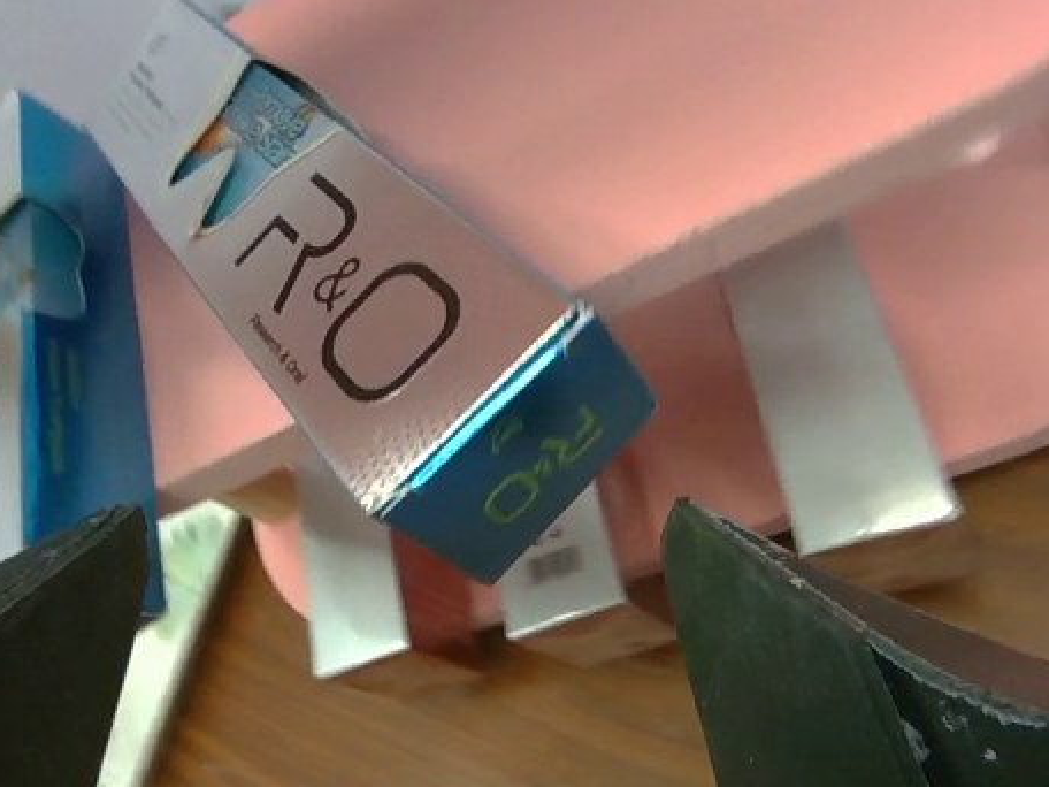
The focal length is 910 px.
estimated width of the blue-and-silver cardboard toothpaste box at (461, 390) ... 4.7 cm
